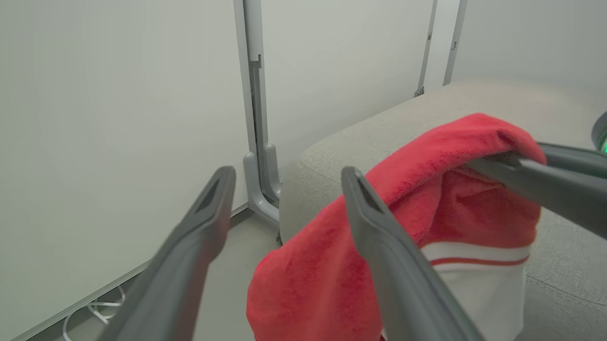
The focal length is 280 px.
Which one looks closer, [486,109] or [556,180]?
[556,180]

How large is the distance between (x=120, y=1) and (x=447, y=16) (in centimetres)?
137.8

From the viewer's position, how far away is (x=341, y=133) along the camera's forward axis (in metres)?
0.631

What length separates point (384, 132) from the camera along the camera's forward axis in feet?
1.955

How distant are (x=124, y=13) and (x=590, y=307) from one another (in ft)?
2.491

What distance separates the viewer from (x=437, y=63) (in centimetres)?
141.3

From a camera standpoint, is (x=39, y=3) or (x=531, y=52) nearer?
(x=39, y=3)

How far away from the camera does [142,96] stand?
0.527 metres

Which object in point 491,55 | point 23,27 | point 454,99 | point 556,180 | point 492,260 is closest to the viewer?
point 556,180

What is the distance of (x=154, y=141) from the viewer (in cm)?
57.7

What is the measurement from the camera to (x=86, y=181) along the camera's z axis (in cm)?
50.6

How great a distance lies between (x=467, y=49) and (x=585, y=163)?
147.0 cm

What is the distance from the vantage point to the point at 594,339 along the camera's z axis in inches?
10.84

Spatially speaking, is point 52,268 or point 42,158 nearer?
point 42,158

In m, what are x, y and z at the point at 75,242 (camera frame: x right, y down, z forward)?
(-0.447, 0.142, 0.528)

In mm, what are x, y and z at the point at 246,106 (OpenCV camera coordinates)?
(-151, -169, 722)

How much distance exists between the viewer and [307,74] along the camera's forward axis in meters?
0.845

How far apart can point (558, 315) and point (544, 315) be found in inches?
0.50

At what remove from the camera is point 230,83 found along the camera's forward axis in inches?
26.12

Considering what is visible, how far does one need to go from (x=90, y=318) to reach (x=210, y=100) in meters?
0.567

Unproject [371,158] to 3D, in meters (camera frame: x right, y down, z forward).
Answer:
(0.122, -0.021, 0.502)

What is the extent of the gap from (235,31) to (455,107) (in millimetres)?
572

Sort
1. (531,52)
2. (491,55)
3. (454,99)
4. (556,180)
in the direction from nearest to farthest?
(556,180) → (454,99) → (531,52) → (491,55)
